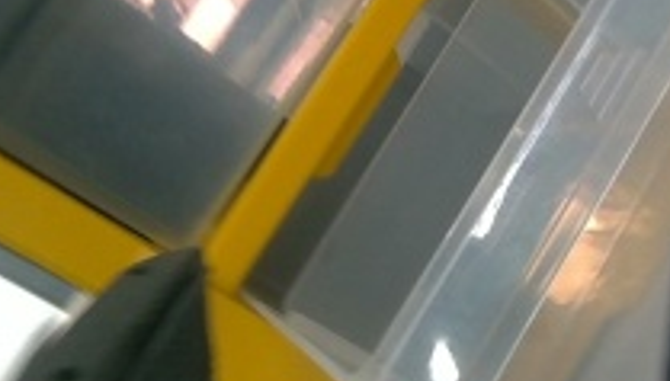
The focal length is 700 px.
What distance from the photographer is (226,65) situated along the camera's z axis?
0.615 feet

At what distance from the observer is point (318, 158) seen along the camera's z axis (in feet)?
0.615

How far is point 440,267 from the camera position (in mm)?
101

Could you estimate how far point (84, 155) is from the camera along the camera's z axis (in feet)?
0.577

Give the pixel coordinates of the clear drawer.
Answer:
[588,203]

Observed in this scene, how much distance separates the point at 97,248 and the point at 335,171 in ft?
0.209

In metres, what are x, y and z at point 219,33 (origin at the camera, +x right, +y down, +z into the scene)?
(-0.030, -0.040, 0.187)

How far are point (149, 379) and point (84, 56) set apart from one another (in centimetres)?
11.6

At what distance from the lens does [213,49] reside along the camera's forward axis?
18.6cm

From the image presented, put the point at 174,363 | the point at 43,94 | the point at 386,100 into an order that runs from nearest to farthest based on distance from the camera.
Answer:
the point at 174,363 → the point at 43,94 → the point at 386,100

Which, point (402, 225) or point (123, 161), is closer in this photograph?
point (123, 161)

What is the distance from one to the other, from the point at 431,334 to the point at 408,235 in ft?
0.342

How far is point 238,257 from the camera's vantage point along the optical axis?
0.587ft

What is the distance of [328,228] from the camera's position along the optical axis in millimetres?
190

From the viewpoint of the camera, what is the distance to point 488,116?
8.14 inches

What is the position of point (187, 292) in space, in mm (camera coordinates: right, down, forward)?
(-21, 15, 101)

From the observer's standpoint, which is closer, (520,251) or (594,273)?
(520,251)

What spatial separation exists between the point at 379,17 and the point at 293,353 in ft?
0.302
